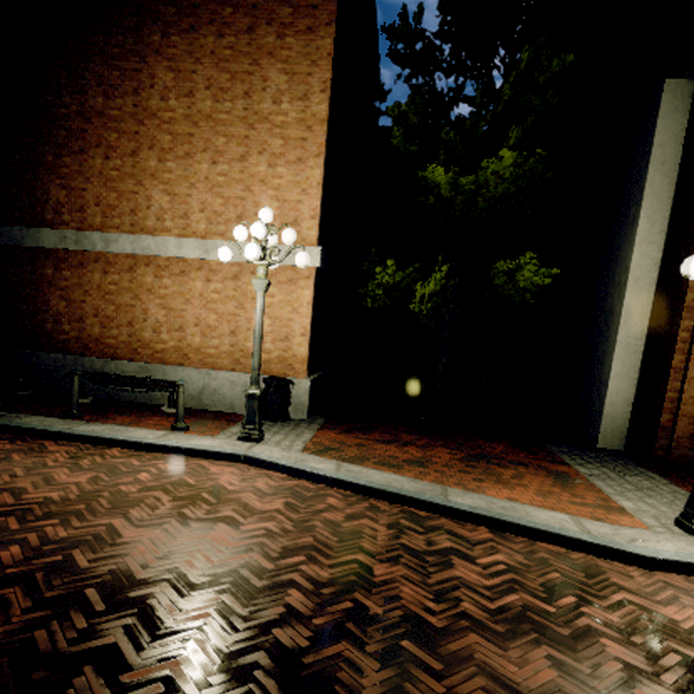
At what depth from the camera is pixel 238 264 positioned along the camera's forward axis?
11.3m

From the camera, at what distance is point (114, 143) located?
1144 centimetres

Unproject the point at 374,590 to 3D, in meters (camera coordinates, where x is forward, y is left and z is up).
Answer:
(4.28, -0.23, -2.05)

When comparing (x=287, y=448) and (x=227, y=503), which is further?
(x=287, y=448)

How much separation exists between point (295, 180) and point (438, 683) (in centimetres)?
972

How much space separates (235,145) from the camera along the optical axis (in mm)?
11217

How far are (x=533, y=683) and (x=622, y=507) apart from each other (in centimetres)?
457

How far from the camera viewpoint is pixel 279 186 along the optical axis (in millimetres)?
11159

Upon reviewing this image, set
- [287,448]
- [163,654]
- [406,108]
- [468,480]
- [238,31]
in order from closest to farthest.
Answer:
[163,654], [468,480], [287,448], [238,31], [406,108]

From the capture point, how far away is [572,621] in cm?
416

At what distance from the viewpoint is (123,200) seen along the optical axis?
37.6 feet

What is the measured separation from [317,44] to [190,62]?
2.54m

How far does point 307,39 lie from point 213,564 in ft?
33.1

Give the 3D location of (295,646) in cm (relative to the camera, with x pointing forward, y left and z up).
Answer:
(338, 35, -203)

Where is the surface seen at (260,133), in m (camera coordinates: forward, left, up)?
(11.17, 1.75, 4.13)

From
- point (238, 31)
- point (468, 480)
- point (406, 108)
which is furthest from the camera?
point (406, 108)

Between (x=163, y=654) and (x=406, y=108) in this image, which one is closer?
(x=163, y=654)

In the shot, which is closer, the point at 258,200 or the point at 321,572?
the point at 321,572

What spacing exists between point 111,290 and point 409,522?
8.64 meters

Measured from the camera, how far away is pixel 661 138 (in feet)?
37.0

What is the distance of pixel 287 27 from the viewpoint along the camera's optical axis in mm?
11071

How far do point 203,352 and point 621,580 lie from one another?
28.8ft

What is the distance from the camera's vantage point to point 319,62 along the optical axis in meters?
11.0
